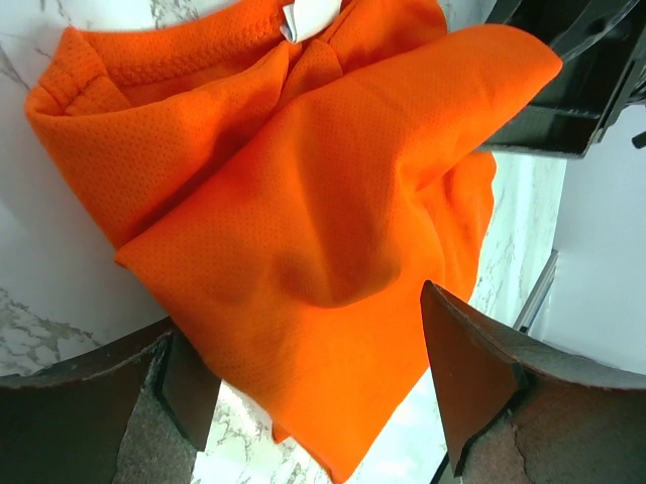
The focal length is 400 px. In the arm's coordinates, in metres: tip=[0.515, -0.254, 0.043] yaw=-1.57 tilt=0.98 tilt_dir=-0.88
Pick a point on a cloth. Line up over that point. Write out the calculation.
Cloth: at (284, 187)
Spot straight below the gripper: (270, 272)
Offset right in the picture ~ -0.026 m, ignoring height (the point only appears right of the landing spot because of the viewpoint)
Offset up in the picture ~ 0.045 m
Picture right, in the arm's axes = (cos(yaw), sin(yaw)) = (cos(-1.57), sin(-1.57)) = (0.001, -1.000)
Picture up, in the arm's axes = (-sin(yaw), cos(yaw)) = (1.000, 0.001)
Move = offset right * picture right + offset up * picture up = -0.026 * (0.001, -1.000) + 0.045 * (1.000, 0.001) = (0.045, 0.026) m
New position = tip + move = (0.515, -0.254) + (0.045, 0.026) = (0.560, -0.228) m
Distance to move = sqrt(0.045**2 + 0.026**2) = 0.052 m
Lined up before the move (within 0.02 m)? 0.052 >= 0.02, so no
